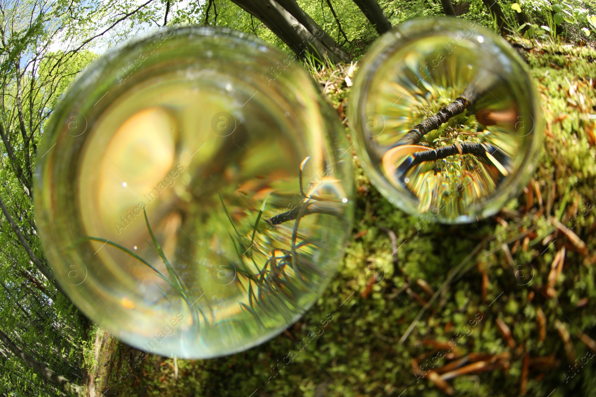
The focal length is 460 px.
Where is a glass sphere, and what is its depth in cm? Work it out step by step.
Pixel: (195, 191)
Opposite edges: (190, 355), (197, 26)
Size in pixels = √((197 − 190)² + (355 − 26)²) = 329 px
True size ≈ 8.0 cm
Depth = focal length × true size ÷ size in pixels = 460 × 8.0 ÷ 329 = 11.2 cm
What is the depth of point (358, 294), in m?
0.11
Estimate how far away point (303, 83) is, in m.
0.12
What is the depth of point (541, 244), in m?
0.11
